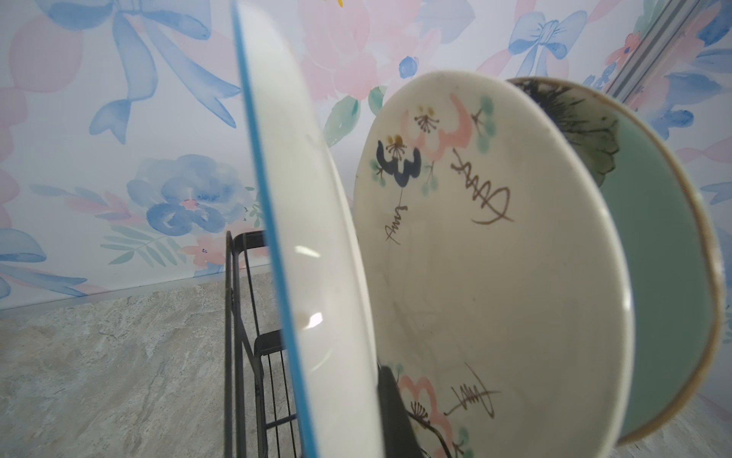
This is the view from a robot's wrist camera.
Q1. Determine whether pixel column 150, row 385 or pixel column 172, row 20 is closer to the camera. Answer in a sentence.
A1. Pixel column 172, row 20 is closer to the camera.

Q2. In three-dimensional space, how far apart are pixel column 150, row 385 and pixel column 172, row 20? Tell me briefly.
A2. Just about 16.3 in.

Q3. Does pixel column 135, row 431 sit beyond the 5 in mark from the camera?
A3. yes

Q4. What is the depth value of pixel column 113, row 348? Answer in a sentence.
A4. It's about 14.6 in away.

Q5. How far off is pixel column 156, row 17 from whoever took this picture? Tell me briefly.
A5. Roughly 10.2 in from the viewpoint.

